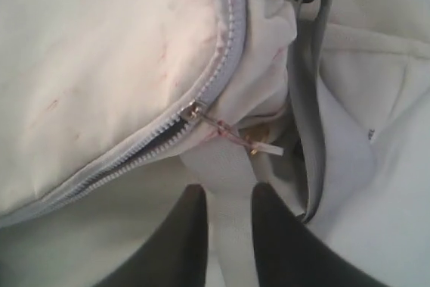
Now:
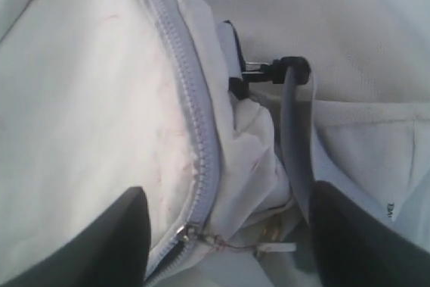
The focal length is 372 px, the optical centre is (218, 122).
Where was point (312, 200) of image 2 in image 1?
on the gripper
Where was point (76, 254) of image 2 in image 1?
on the gripper
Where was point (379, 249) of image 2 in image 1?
on the gripper
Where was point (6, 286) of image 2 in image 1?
on the gripper
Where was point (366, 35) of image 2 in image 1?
out of view
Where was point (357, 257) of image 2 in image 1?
on the gripper
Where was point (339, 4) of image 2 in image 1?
out of view
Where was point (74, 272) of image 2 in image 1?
on the gripper
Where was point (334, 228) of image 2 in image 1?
on the gripper
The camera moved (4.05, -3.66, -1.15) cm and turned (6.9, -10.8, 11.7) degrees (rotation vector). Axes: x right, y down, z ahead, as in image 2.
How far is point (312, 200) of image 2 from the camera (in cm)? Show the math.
In image 1: it moves with the camera, so can't triangulate
Depth ≈ 11.3 cm
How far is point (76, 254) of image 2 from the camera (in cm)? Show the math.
In image 1: it moves with the camera, so can't triangulate
Depth ≈ 8.0 cm
